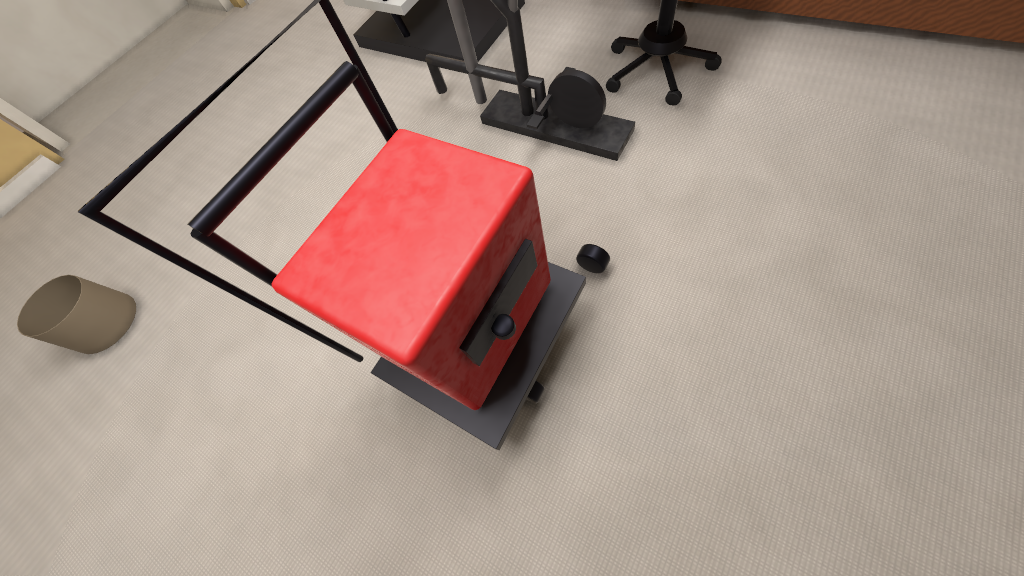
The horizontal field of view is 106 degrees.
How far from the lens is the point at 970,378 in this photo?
1.17 meters

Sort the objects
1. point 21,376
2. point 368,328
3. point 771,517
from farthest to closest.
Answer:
point 21,376 > point 771,517 > point 368,328

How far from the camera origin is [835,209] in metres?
1.47

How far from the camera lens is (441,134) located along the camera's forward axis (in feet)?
6.57

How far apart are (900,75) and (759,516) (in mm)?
1938

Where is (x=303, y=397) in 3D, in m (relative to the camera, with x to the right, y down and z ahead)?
(-0.794, 0.417, 1.491)

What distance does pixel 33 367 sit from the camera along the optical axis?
1.77m

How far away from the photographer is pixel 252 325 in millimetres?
1676

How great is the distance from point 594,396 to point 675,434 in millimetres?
269

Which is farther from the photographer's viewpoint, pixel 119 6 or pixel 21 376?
pixel 119 6

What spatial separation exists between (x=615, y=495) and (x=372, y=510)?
780 mm

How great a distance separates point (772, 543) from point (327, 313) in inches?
50.90

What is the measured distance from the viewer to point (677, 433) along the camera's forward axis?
4.037 feet

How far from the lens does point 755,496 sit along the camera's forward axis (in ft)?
3.70

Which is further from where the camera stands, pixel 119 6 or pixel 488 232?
pixel 119 6

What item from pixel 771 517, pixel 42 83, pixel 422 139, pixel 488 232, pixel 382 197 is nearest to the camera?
pixel 488 232

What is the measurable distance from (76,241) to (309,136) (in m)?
1.35

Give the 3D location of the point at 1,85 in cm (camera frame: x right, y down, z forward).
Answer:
(-329.5, -130.7, 252.8)

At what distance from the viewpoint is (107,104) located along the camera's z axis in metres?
2.67

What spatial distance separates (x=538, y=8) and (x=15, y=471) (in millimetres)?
3305

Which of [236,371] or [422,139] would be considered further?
[236,371]

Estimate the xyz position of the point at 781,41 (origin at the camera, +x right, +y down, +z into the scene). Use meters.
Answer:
(1.306, -1.195, 1.898)

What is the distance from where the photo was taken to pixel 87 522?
1.42m
